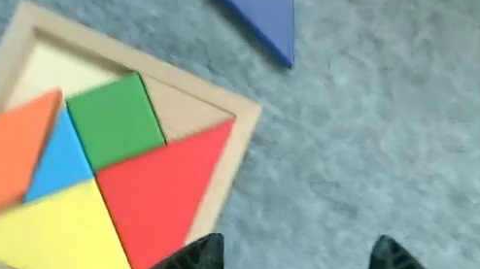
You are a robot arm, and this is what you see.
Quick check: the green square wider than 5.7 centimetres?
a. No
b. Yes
a
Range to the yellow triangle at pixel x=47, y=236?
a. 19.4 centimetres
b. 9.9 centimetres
a
